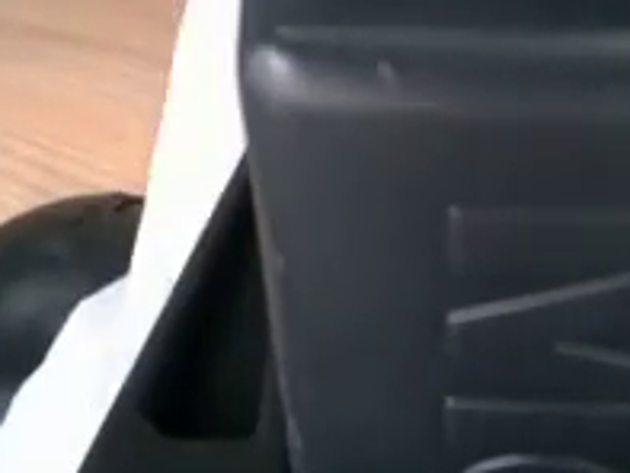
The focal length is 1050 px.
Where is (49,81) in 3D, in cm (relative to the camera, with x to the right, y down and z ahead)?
(-9.0, -5.4, 37.3)

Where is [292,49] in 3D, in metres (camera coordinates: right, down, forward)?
(-0.001, -0.008, 0.048)

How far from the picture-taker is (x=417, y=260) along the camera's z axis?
0.178ft

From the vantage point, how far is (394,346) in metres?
0.059

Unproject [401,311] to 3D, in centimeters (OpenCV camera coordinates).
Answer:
(0.5, 0.4, 5.7)

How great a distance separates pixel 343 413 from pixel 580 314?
0.016m

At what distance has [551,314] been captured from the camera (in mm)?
56

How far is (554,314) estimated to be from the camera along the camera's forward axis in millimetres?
56

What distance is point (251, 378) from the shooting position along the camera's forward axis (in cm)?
8.8

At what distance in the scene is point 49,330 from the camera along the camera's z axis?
241 mm

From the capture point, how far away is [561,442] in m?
0.063

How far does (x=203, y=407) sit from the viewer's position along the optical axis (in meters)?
0.087

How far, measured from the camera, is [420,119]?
4.8 centimetres
